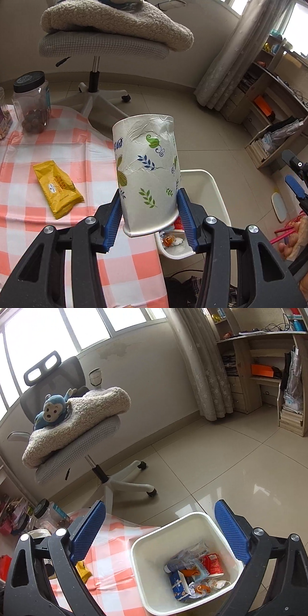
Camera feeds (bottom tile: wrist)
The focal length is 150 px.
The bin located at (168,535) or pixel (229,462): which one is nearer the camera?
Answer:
The nearer one is the bin located at (168,535).
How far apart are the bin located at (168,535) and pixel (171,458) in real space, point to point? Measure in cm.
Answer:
Best guess: 74.8cm.
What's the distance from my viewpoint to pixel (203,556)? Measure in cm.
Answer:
Approximately 37.1cm.
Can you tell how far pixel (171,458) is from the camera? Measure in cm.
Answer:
It's roughly 106.7cm from the lens.
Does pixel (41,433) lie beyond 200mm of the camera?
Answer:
yep
